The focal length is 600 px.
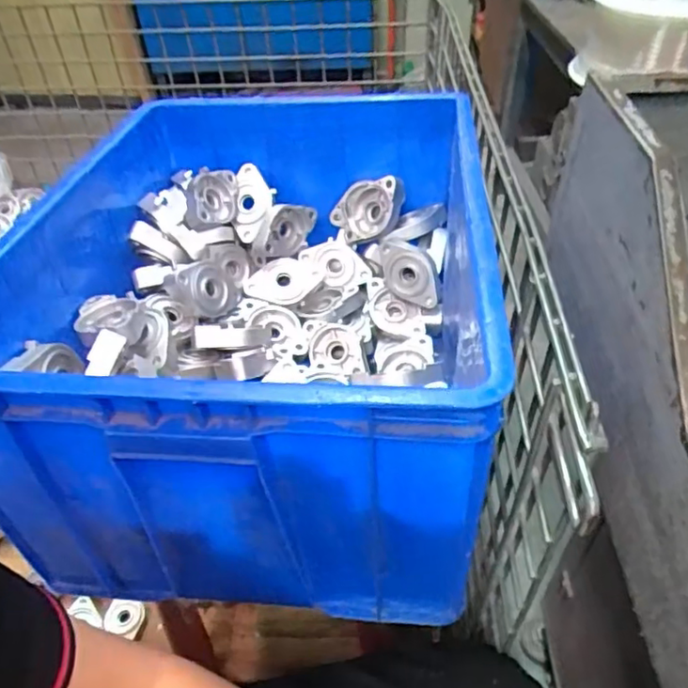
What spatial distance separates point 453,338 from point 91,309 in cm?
42.1

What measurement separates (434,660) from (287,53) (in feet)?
3.347

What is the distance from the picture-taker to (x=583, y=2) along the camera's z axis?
1757 millimetres

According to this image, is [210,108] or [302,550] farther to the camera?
[210,108]

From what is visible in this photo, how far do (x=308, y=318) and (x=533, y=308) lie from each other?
35.4cm

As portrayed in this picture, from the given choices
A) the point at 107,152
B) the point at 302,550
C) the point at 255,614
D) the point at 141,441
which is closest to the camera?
the point at 141,441

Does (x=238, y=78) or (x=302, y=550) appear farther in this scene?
(x=238, y=78)

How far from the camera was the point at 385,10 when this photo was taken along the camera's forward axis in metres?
1.061

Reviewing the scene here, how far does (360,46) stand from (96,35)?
478 mm

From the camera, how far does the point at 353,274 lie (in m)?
0.794

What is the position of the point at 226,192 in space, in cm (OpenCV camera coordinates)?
(-15.1, -19.4, 76.3)

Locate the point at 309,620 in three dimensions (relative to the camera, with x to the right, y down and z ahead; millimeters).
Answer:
(-57, 456, 984)

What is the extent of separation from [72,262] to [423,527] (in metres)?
0.457

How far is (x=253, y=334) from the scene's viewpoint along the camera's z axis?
656 mm

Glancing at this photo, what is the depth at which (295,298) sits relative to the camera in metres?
0.754

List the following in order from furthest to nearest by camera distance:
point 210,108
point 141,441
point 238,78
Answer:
point 238,78, point 210,108, point 141,441

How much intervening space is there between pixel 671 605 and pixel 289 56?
1.047m

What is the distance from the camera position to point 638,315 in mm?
415

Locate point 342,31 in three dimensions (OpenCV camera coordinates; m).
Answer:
(-0.003, -0.564, 1.077)

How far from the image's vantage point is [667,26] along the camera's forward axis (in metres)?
1.197

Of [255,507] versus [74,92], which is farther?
[74,92]

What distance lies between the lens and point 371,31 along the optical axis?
1092 millimetres

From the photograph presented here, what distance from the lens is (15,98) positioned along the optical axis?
117.2 cm
